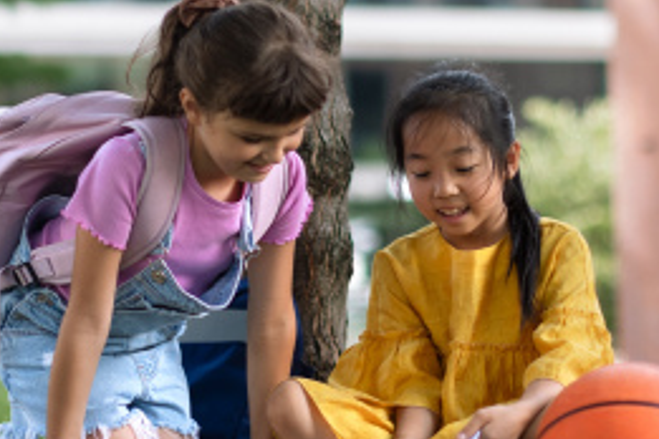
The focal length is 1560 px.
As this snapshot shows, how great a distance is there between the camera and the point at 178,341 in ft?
17.5

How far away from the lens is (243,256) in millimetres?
4818

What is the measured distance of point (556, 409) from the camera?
432 cm

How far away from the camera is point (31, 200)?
4956 millimetres

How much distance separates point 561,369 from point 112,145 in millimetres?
1452

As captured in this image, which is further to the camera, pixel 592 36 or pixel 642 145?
pixel 592 36

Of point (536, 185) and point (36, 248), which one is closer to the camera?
point (36, 248)

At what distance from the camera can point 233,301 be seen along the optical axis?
538 cm

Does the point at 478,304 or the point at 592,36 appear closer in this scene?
the point at 478,304

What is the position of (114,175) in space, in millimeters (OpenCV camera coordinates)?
(-611, -125, 4432)

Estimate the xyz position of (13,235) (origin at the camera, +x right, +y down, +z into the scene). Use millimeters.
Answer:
(-1019, 54, 5017)

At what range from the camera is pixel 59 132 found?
4845 mm

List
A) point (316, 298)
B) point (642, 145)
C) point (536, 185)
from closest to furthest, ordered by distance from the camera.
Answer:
point (316, 298) → point (642, 145) → point (536, 185)

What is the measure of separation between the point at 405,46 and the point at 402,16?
72cm

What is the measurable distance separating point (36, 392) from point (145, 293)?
587mm

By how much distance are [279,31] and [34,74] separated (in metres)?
15.8

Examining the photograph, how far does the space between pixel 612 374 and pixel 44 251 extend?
1.75m

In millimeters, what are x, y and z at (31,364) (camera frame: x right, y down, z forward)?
(-970, 473, 5085)

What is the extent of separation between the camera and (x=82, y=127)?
4828 millimetres

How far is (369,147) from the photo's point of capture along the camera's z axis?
129ft

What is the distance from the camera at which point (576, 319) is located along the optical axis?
4762 mm

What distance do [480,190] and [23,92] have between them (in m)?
21.4

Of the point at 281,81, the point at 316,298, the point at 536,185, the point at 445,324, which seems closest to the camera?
the point at 281,81
